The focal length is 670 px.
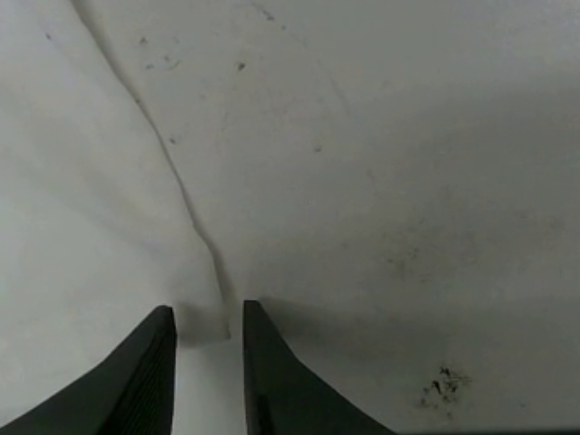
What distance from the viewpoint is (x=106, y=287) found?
17.3 cm

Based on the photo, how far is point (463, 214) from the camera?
0.403ft

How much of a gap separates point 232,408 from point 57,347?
0.06 meters

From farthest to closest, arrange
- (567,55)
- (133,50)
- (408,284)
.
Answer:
(133,50) → (408,284) → (567,55)

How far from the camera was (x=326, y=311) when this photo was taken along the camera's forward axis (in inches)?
5.54

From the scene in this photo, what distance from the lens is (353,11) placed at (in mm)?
125

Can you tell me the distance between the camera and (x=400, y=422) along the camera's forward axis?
138 mm

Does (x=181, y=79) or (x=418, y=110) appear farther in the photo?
(x=181, y=79)

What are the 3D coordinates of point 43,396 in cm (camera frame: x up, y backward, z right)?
(-5.5, -19.7, -7.5)

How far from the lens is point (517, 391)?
0.12 metres

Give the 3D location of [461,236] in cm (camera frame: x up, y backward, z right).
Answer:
(-0.3, -12.4, 3.0)

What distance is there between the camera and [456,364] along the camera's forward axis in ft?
0.42

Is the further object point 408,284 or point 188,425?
point 188,425

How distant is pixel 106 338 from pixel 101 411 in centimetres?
9.4

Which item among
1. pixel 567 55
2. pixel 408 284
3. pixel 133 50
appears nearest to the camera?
pixel 567 55

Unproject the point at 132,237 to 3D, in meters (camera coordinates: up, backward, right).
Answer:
(-0.005, -0.164, -0.039)

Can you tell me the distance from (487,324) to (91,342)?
4.21 inches

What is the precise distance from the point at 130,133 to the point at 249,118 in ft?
0.11

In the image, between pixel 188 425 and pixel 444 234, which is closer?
pixel 444 234

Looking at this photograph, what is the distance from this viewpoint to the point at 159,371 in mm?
136

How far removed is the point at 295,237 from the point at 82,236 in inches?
2.55

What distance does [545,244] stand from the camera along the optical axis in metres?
0.12

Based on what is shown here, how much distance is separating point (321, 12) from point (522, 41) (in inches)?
1.44
